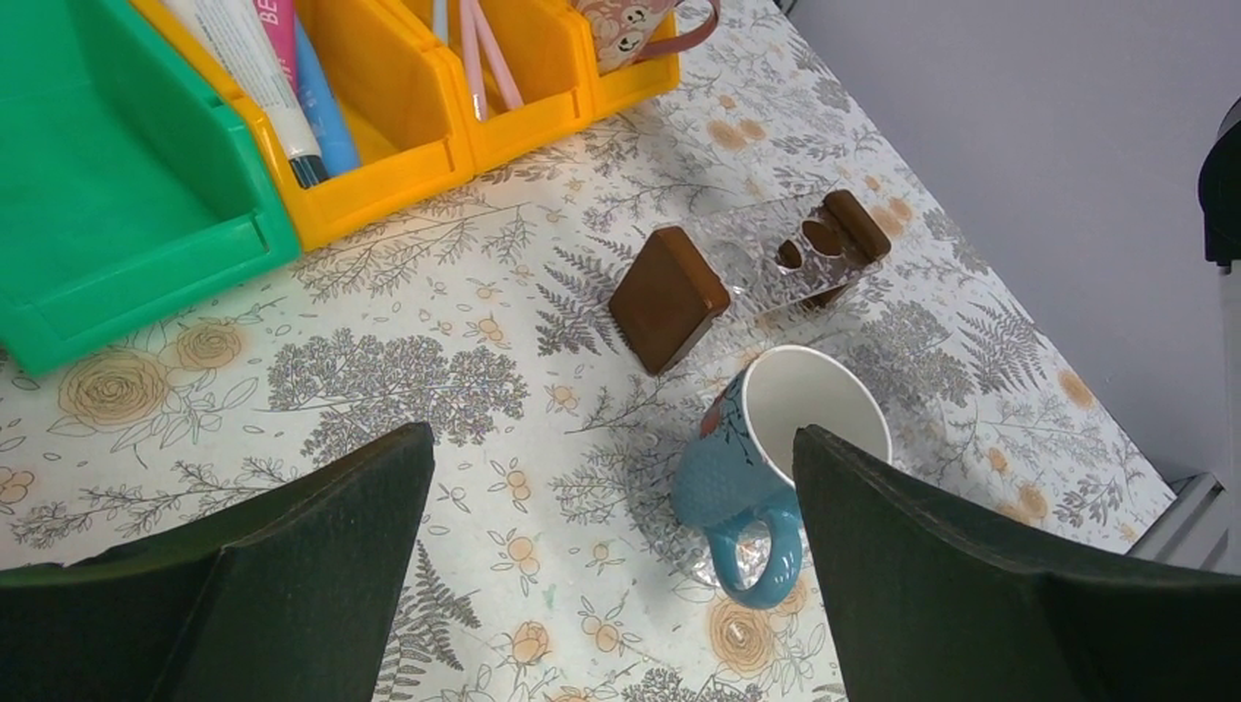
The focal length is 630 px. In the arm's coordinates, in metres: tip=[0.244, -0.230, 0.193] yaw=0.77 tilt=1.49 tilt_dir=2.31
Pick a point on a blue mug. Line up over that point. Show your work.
Blue mug: pixel (795, 391)
Spot straight below the gripper: (465, 613)
Gap right in the image ≈ 0.139 m
Gap up in the image ≈ 0.103 m
Image right, in the arm's axes = (cos(yaw), sin(yaw)) = (cos(0.77), sin(0.77)) = (0.718, 0.696)
Image up, in the arm's axes = (-sin(yaw), cos(yaw)) = (-0.696, 0.718)
Move = gap right × image right + gap up × image up = 0.139 × (0.718, 0.696) + 0.103 × (-0.696, 0.718) = (0.028, 0.171) m
Goal = tip + move = (0.244, -0.230) + (0.028, 0.171) = (0.272, -0.059) m
Length of the move = √(0.028² + 0.171²) = 0.173 m
Already lined up (within 0.02 m)? 0.173 ≥ 0.02, so no
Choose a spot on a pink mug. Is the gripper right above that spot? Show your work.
Pink mug: pixel (622, 37)
Spot straight below the gripper: (465, 613)
Gap right in the image ≈ 0.045 m
Gap up in the image ≈ 0.397 m
Image right, in the arm's axes = (cos(yaw), sin(yaw)) = (cos(0.77), sin(0.77)) = (0.718, 0.696)
Image up, in the arm's axes = (-sin(yaw), cos(yaw)) = (-0.696, 0.718)
Move = gap right × image right + gap up × image up = 0.045 × (0.718, 0.696) + 0.397 × (-0.696, 0.718) = (-0.244, 0.316) m
Goal = tip + move = (0.244, -0.230) + (-0.244, 0.316) = (0.000, 0.086) m
Length of the move = √((-0.244)² + 0.316²) = 0.399 m
Lined up (within 0.02 m)? 0.399 ≥ 0.02, so no
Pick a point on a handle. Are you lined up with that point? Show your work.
Handle: pixel (769, 591)
Spot straight below the gripper: (465, 613)
Gap right in the image ≈ 0.110 m
Gap up in the image ≈ 0.000 m
Image right, in the arm's axes = (cos(yaw), sin(yaw)) = (cos(0.77), sin(0.77)) = (0.718, 0.696)
Image up, in the arm's axes = (-sin(yaw), cos(yaw)) = (-0.696, 0.718)
Move = gap right × image right + gap up × image up = 0.110 × (0.718, 0.696) + 0.000 × (-0.696, 0.718) = (0.079, 0.077) m
Goal = tip + move = (0.244, -0.230) + (0.079, 0.077) = (0.323, -0.153) m
Length of the move = √(0.079² + 0.077²) = 0.110 m
Lined up (within 0.02 m)? 0.110 ≥ 0.02, so no
